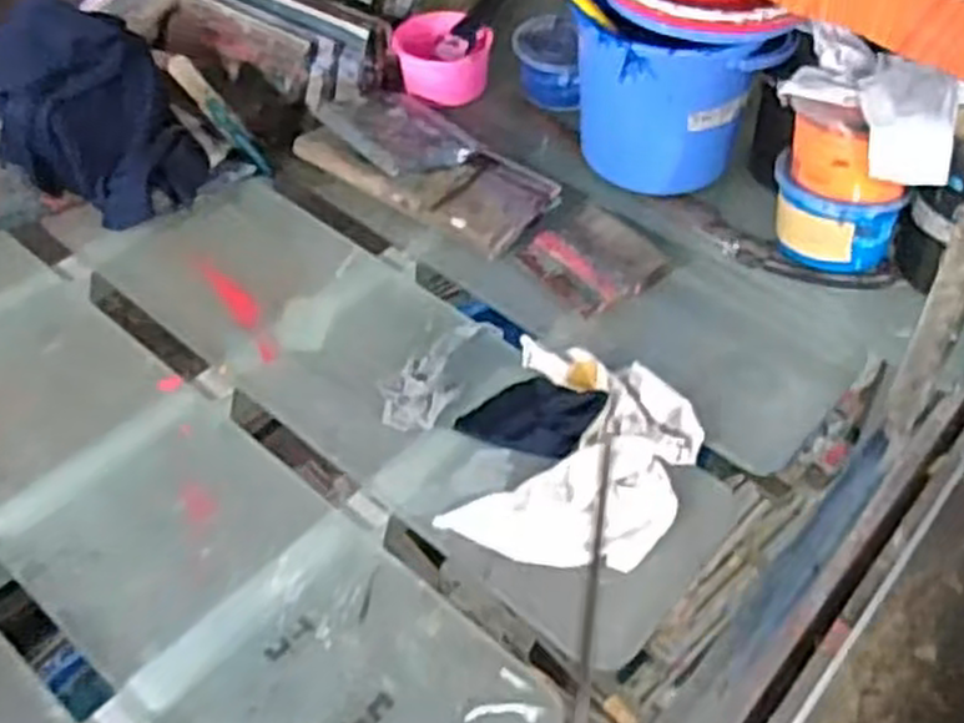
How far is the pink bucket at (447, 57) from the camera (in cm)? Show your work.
Opposite edges: (389, 46), (492, 46)
Physical span ≈ 12.6 cm
Apparent span = 492 - 389 = 103 px
Focal length ≈ 980 px
Depth = focal length × physical span / apparent span = 980 × 12.6 / 103 = 119.9 cm
